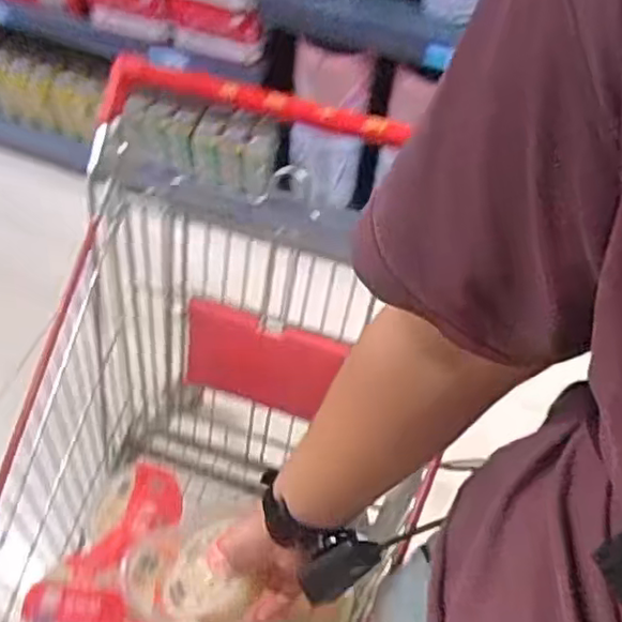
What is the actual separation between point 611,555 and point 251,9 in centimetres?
138.5

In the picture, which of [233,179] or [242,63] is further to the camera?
[233,179]

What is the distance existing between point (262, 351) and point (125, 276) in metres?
0.206

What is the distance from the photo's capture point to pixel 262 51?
4.990 ft

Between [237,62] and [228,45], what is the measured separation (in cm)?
4.4

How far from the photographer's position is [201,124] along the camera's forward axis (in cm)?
172.2

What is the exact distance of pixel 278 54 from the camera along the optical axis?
151.4cm

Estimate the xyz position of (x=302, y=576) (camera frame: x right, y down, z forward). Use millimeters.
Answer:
(-7, 216, 565)

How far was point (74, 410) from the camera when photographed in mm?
886

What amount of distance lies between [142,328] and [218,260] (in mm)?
201

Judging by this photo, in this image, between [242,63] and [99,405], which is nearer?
[99,405]

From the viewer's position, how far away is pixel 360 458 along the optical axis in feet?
1.568

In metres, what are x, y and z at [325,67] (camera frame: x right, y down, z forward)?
(0.028, -0.492, 1.446)

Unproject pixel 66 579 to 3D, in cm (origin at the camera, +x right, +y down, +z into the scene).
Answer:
(-30.0, 33.1, 83.0)

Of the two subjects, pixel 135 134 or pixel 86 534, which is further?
pixel 135 134

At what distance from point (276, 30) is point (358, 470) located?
3.897ft

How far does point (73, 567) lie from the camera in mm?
841

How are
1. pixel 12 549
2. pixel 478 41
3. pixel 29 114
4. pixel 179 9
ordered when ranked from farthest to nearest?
1. pixel 29 114
2. pixel 179 9
3. pixel 12 549
4. pixel 478 41

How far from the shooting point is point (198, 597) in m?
0.707

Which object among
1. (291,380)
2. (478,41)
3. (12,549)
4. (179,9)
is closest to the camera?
(478,41)

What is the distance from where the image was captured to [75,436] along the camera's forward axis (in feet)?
2.962

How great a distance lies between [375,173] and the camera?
68.03 inches

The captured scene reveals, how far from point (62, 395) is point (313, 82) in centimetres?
90.4
